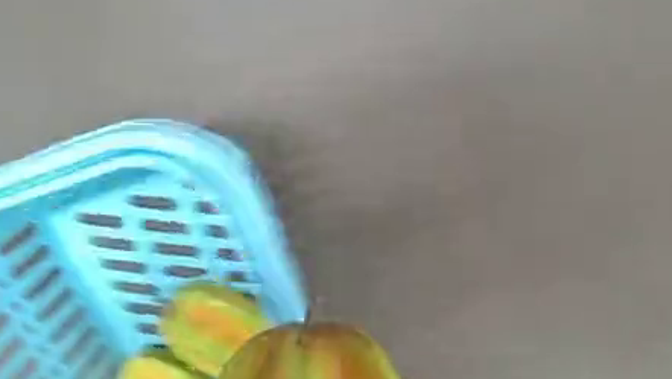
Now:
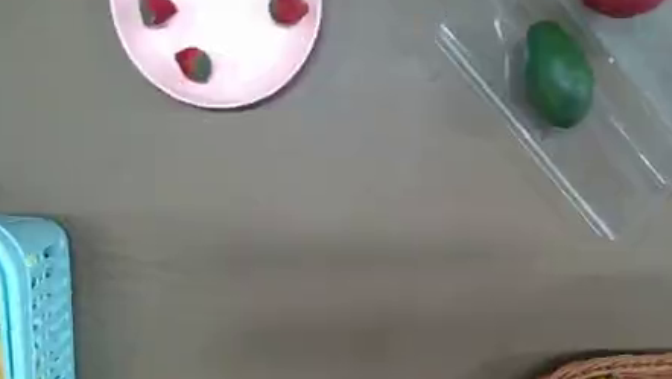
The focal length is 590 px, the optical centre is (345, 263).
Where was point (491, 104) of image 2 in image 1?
out of view
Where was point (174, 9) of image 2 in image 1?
out of view
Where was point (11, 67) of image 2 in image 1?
out of view
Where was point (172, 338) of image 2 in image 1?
[409, 226]
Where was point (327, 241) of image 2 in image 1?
[582, 12]
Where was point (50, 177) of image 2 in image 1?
[186, 73]
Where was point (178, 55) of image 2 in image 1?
out of view
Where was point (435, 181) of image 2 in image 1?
out of view
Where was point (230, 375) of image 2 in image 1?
[495, 245]
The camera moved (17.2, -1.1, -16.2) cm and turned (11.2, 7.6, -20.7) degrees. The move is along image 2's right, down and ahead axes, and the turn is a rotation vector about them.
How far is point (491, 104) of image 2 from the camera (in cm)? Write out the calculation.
In image 1: out of view, so can't triangulate
Depth ≈ 60.5 cm
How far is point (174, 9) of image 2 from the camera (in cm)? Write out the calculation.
In image 1: out of view, so can't triangulate
Depth ≈ 56.4 cm
